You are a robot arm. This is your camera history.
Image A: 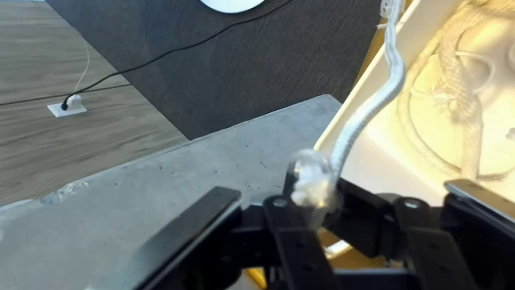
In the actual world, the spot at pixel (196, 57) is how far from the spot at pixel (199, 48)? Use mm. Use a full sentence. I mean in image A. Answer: Going straight from the spot at pixel (196, 57) to the spot at pixel (199, 48) covers 43 mm.
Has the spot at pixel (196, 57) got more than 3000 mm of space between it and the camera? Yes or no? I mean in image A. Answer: no
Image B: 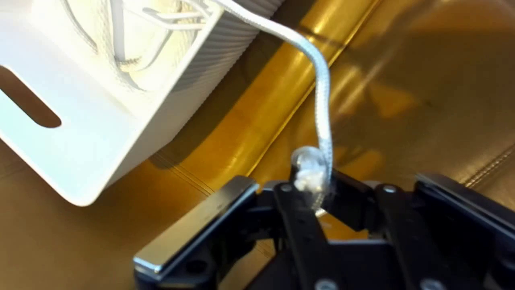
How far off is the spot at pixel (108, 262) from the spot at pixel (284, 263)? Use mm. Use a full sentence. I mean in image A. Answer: The direct distance between the spot at pixel (284, 263) and the spot at pixel (108, 262) works out to 525 mm.
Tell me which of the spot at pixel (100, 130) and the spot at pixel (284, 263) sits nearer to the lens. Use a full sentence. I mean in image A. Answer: Comparing the spot at pixel (100, 130) and the spot at pixel (284, 263), the smaller distance from the camera belongs to the spot at pixel (284, 263).
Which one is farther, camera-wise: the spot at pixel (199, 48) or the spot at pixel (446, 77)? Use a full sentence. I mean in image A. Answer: Depth comparison of the spot at pixel (199, 48) and the spot at pixel (446, 77): the farther is the spot at pixel (199, 48).
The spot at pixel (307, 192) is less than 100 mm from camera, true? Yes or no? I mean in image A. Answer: no
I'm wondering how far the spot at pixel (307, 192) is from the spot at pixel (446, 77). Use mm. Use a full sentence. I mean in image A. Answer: The straight-line distance between the spot at pixel (446, 77) and the spot at pixel (307, 192) is 456 mm.
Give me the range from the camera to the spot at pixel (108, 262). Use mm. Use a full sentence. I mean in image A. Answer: Relative to the camera, the spot at pixel (108, 262) sits at a depth of 543 mm.
